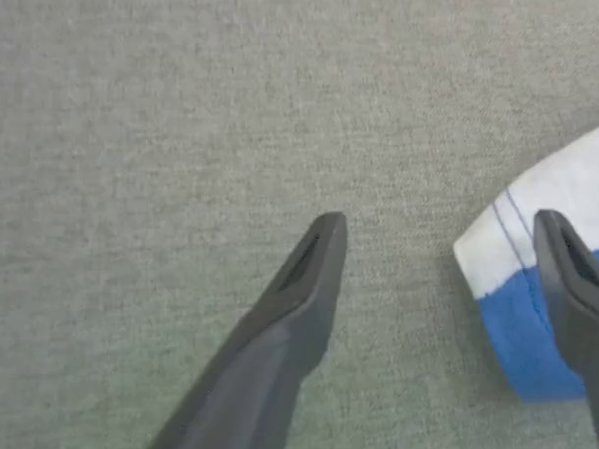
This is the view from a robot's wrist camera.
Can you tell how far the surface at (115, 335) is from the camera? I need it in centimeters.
~12.3 cm
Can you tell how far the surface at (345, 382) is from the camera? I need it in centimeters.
~11.7 cm
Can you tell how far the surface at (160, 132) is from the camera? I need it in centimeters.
~14.2 cm
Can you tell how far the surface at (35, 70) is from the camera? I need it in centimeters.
~15.1 cm
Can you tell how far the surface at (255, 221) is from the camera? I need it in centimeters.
~13.2 cm
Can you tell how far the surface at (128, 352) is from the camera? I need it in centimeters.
~12.2 cm
